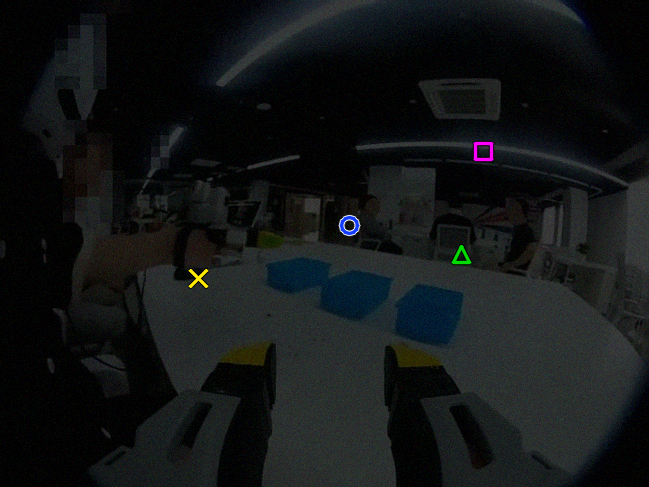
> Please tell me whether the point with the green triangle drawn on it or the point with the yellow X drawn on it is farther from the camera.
point with the green triangle drawn on it
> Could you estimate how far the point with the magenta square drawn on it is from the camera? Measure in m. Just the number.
3.19
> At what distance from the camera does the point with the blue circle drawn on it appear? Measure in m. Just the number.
4.50
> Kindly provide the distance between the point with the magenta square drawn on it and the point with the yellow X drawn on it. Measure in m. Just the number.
4.81
